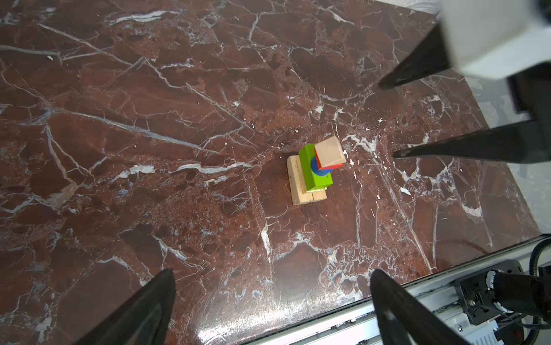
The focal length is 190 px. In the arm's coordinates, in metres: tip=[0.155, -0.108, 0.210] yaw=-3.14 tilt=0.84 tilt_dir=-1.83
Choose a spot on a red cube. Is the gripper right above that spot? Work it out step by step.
Red cube: pixel (335, 167)
Going straight down, the gripper lands at: (232, 257)
Gap right in the picture: about 0.117 m
Gap up in the picture: about 0.106 m
Picture right, in the arm's axes = (cos(yaw), sin(yaw)) = (cos(-3.14), sin(-3.14)) = (-1.000, -0.002)
Picture up, in the arm's axes = (-sin(yaw), cos(yaw)) = (0.002, -1.000)
Move = gap right * picture right + gap up * picture up = 0.117 * (-1.000, -0.002) + 0.106 * (0.002, -1.000) = (-0.117, -0.106) m
Goal = tip + move = (0.155, -0.108) + (-0.117, -0.106) = (0.038, -0.214) m
Length of the move = sqrt((-0.117)^2 + (-0.106)^2) = 0.158 m
Lined up (within 0.02 m)? 0.158 >= 0.02, so no
